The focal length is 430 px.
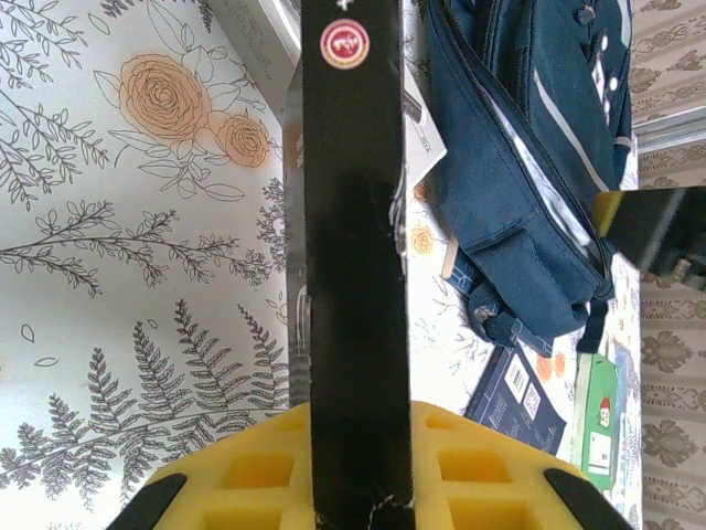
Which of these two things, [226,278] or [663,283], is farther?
[663,283]

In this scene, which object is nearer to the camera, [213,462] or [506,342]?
[213,462]

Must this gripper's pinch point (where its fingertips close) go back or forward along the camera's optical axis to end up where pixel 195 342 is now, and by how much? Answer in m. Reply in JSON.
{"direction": "forward", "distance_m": 0.101}

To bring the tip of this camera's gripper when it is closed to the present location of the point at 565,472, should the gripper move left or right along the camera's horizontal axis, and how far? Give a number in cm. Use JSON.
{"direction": "right", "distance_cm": 2.9}

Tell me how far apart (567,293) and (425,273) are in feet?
0.366

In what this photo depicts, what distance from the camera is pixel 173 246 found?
191 mm

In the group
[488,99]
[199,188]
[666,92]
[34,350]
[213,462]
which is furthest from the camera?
[666,92]

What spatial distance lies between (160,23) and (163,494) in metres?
0.206

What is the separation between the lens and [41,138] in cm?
16.0

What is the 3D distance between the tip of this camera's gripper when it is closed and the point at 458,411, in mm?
258

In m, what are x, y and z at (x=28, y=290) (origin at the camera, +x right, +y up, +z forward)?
(-0.119, -0.009, 0.154)

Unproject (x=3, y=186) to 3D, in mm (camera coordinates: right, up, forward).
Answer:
(-126, 28, 152)

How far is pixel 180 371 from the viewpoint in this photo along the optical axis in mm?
189

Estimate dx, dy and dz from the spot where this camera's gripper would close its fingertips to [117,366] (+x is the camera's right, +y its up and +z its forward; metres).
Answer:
(-0.098, -0.006, 0.078)

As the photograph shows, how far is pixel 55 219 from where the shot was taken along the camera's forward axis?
0.161 meters

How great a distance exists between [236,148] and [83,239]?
83 millimetres

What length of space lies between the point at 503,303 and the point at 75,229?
30.6 centimetres

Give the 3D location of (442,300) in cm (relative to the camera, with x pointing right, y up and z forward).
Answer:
(6.5, -2.6, 32.4)

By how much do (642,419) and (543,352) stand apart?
1.389 ft

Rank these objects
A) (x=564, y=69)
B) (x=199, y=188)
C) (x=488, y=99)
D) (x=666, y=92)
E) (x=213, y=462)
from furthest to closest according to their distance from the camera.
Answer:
(x=666, y=92) → (x=564, y=69) → (x=488, y=99) → (x=199, y=188) → (x=213, y=462)

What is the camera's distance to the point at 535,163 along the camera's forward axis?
273 millimetres

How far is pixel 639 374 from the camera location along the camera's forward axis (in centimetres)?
65.2

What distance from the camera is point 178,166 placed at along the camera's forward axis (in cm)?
19.5

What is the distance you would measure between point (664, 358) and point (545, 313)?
52.1cm

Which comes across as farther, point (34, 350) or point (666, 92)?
point (666, 92)

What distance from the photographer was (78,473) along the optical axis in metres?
0.160

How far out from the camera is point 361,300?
0.178 feet
